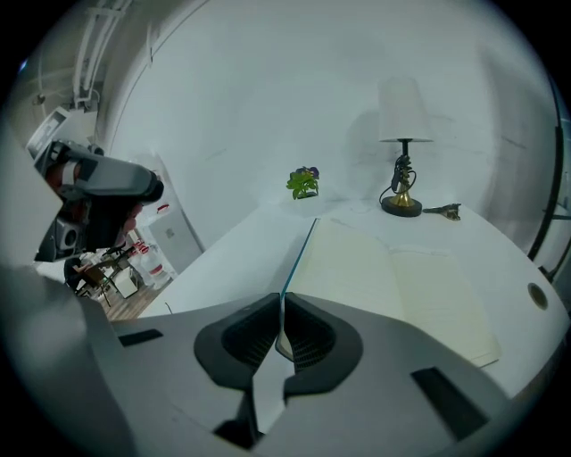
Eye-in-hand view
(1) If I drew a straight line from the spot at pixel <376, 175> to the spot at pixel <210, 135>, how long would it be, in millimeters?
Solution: 772 mm
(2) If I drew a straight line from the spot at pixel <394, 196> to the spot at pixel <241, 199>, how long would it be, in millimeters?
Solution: 662 mm
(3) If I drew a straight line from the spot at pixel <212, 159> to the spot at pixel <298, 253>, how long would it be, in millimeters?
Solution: 658 mm
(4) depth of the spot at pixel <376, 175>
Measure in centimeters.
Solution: 42.8 cm
